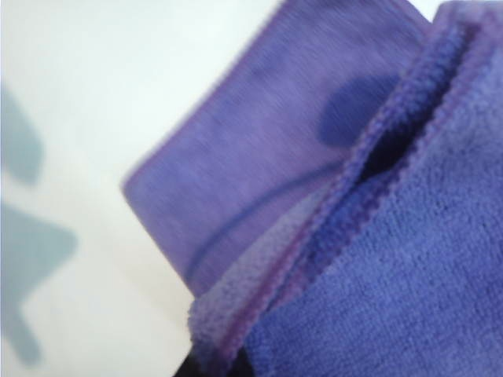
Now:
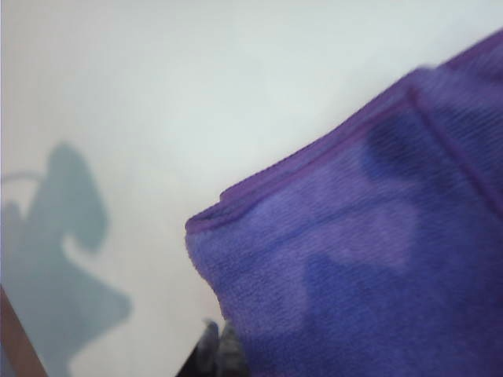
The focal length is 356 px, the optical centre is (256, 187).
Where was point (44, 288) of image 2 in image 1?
out of view
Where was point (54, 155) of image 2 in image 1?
out of view
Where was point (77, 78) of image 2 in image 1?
out of view
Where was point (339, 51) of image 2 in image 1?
out of view
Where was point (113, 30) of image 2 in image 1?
out of view
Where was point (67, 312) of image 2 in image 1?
out of view
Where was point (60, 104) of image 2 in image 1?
out of view
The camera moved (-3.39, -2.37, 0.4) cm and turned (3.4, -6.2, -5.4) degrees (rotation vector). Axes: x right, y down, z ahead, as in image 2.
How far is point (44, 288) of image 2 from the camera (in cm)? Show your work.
Match in image 1: out of view, so can't triangulate
Depth by eye ≈ 26.4 cm
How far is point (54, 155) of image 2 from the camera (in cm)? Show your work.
Match in image 1: out of view, so can't triangulate
Depth by eye ≈ 26.8 cm
